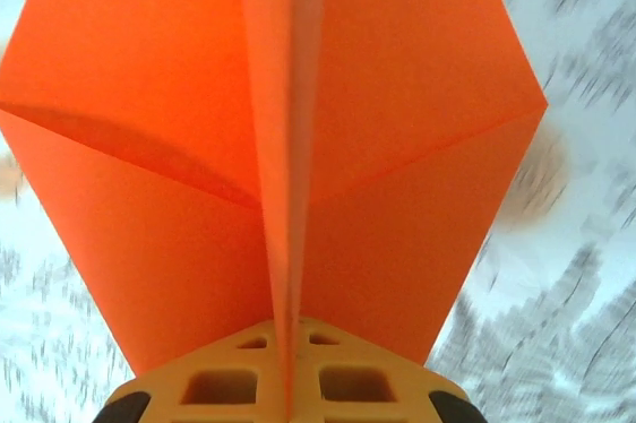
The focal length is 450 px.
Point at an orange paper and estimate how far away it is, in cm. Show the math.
Position in the image: (174, 124)
Edge pixels: (13, 149), (524, 149)
Size in pixels = 524 − 13 = 511 px
Real size ≈ 9.0 cm
Depth = focal length × real size / size in pixels = 450 × 9.0 / 511 = 7.9 cm
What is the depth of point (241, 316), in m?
0.085
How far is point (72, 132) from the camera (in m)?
0.072
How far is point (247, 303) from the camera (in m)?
0.084
